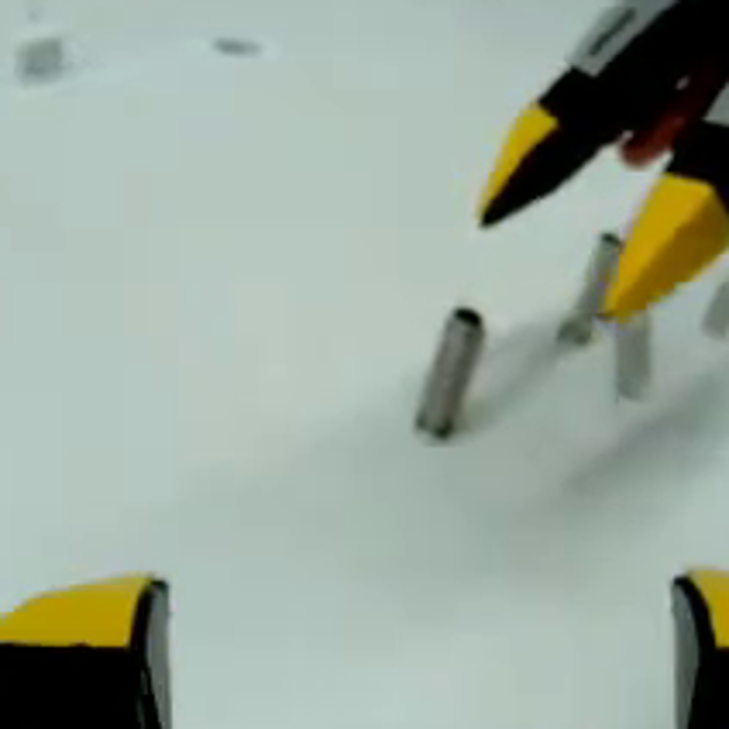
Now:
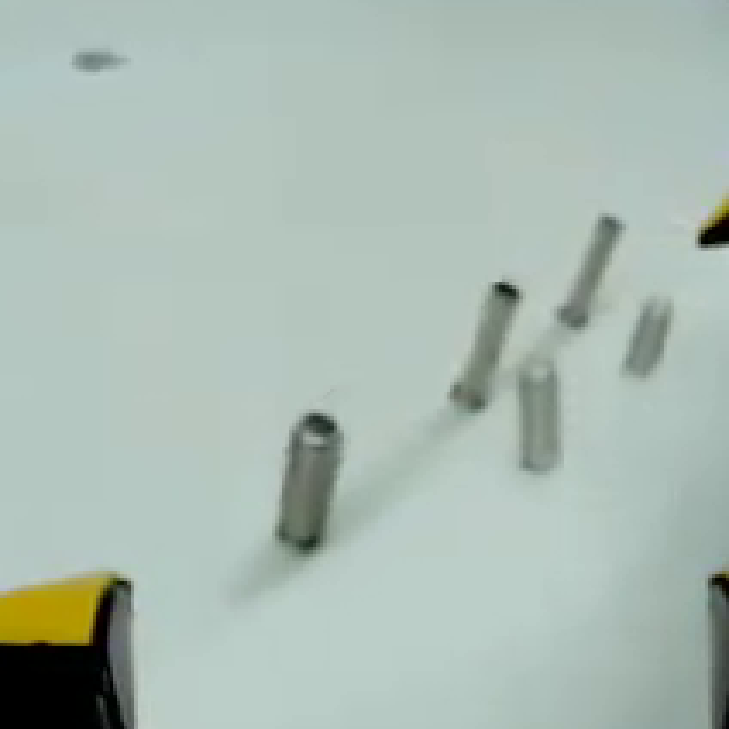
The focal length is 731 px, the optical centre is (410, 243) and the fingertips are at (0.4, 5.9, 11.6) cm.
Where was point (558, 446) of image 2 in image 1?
[650, 383]
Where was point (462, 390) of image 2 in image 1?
[570, 328]
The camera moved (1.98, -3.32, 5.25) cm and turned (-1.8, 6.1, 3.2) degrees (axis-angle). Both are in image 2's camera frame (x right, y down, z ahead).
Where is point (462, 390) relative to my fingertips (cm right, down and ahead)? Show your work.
Match in image 1: (570, 328)
Lens distortion: small
With the camera's turn undone = (570, 328) rotated by (1.8, -6.1, -3.2) degrees = (493, 297)
Disparity in y = 297 − 390 = -93 px
Pixels from centre = 297 − 243 = 54 px
Depth = (focal length × move down − pixels from centre × move ahead) ÷ disparity = (731 × (-3.32) − 54 × 5.25) ÷ (-93) = (-2426.92 − 283.5) ÷ (-93) = -2710.42 ÷ (-93) = 29.1 cm
Right of the camera = (x − centre x) × depth ÷ focal length = (462 − 410) × 29.1 ÷ 731 = 2.1 cm
Down from the camera = (y − centre y) × depth ÷ focal length = (390 − 243) × 29.1 ÷ 731 = 5.9 cm
Offset = (right, down, depth) − fingertips = (2.1, 5.9, 29.1) − (0.4, 5.9, 11.6) = (1.7, 0.0, 17.5) cm
Between the fingers? no
